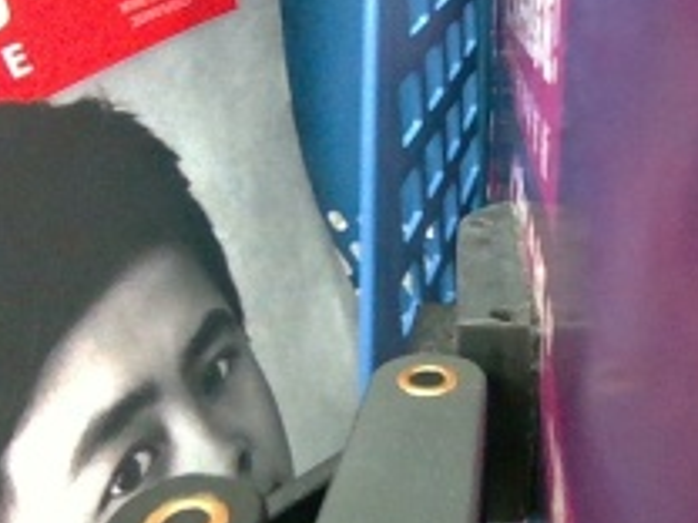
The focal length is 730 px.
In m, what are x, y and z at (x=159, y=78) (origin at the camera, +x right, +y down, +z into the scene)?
(-0.043, -0.043, 0.178)

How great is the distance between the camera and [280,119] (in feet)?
0.709

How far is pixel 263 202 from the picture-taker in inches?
8.48

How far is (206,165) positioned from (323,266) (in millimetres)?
60

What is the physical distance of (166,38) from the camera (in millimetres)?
177

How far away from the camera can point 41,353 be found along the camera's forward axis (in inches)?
6.08

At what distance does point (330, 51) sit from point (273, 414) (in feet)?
0.345

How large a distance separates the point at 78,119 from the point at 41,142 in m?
0.010

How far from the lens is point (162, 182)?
0.598ft

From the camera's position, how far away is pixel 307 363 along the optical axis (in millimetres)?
228

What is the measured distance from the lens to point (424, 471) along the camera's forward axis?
7.1 centimetres

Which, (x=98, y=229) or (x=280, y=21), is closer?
(x=98, y=229)

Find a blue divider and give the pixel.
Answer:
(404, 68)

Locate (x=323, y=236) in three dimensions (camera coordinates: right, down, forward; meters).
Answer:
(-0.007, -0.008, 0.242)

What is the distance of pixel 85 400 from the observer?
162mm

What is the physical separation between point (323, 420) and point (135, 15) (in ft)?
0.416

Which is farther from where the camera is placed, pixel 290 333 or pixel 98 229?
pixel 290 333
